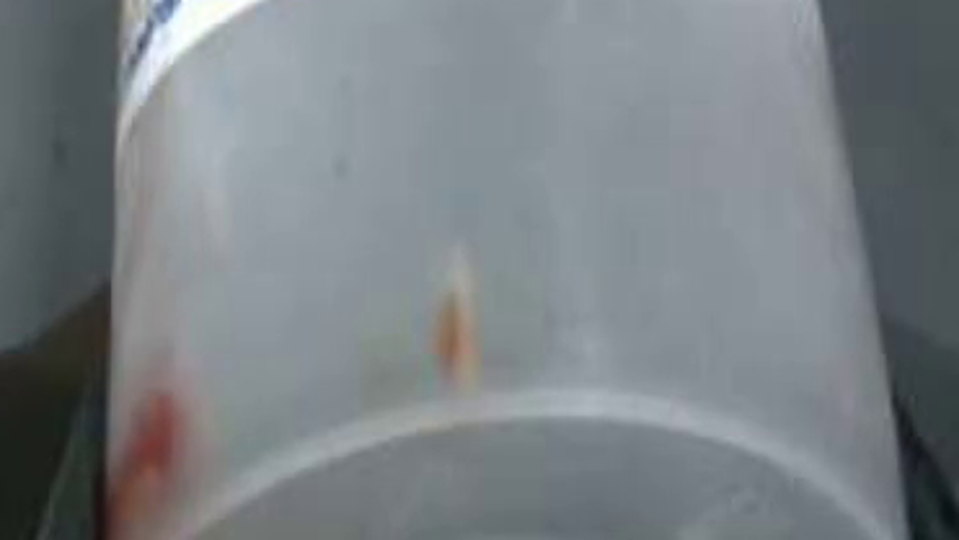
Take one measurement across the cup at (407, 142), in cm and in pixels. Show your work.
Real size ≈ 5.9 cm
Endpoints: (117, 142), (843, 142)
Size in pixels = 843 - 117 = 726 px
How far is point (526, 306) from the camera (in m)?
0.082
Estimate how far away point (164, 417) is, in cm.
9.2
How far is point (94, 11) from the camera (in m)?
0.191
